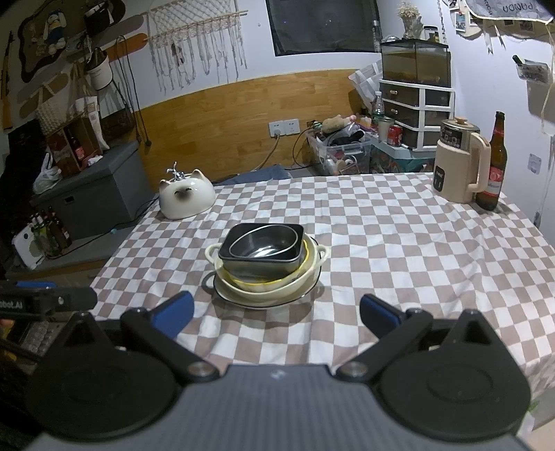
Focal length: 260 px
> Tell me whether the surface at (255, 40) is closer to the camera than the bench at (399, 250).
no
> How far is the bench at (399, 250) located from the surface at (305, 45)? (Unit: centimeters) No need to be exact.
approx. 118 centimeters
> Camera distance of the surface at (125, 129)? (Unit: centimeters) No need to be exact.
approx. 121 centimeters
